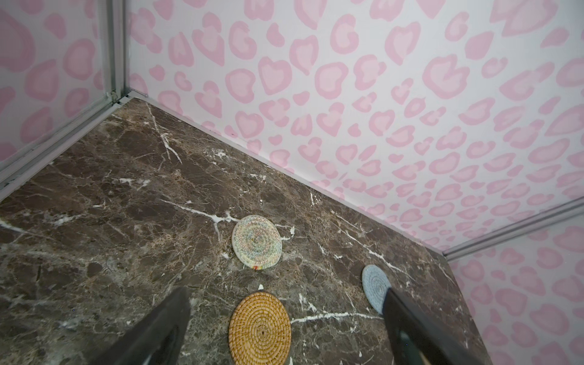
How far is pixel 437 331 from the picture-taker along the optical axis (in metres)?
0.066

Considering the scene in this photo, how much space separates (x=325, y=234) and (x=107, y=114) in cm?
52.6

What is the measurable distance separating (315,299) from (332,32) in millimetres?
480

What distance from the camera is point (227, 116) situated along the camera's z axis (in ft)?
1.673

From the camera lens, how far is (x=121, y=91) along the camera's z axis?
46.0 centimetres

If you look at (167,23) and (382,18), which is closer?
(382,18)

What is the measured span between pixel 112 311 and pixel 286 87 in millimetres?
455

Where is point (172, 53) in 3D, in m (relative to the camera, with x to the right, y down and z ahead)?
(-0.232, -0.252, 0.426)

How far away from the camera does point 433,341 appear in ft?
0.209

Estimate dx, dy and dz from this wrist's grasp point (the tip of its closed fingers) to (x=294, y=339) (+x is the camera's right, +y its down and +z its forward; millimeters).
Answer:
(18, 198, 251)

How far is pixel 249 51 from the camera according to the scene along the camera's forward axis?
16.21 inches

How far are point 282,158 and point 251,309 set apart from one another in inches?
14.31

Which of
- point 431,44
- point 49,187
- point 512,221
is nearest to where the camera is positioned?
point 49,187

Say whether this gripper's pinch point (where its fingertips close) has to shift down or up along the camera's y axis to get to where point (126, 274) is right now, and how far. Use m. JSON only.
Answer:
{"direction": "down", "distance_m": 0.068}

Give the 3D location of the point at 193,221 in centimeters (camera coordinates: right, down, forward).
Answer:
(-16.3, 6.6, 36.8)

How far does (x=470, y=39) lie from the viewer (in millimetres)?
372

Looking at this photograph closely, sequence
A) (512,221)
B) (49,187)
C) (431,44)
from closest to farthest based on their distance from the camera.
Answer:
(49,187) < (431,44) < (512,221)

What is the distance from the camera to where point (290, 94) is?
18.21 inches

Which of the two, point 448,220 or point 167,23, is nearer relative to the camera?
point 167,23

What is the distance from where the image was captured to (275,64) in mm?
423

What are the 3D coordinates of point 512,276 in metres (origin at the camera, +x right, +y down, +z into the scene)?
(0.741, 0.286, 0.660)

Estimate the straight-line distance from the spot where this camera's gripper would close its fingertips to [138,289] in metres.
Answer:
0.285

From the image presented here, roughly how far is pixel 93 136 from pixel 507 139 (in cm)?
88.4

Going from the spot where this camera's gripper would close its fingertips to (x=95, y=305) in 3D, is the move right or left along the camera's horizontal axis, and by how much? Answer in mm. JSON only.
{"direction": "left", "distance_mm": 231}

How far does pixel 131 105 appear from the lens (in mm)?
437

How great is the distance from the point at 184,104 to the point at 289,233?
384mm

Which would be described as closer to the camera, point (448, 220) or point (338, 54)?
point (338, 54)
